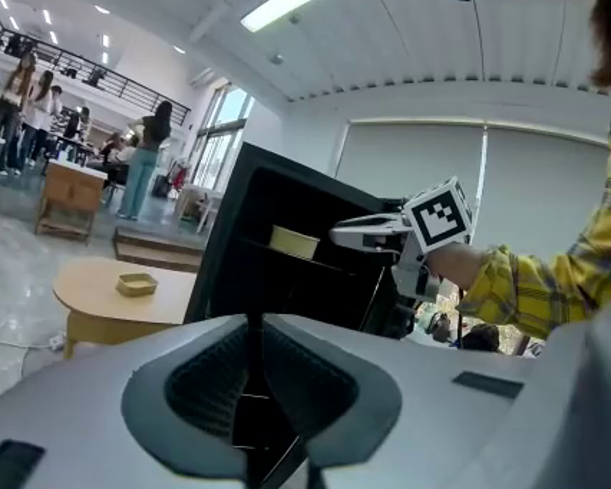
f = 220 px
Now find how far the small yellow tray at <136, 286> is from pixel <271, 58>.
Approx. 231.4 centimeters.
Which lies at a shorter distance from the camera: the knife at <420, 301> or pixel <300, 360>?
Can't see any knife.
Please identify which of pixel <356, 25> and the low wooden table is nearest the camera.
The low wooden table.
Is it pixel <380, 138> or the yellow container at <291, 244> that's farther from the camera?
Pixel <380, 138>.
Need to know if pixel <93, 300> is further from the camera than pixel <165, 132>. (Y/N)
N.
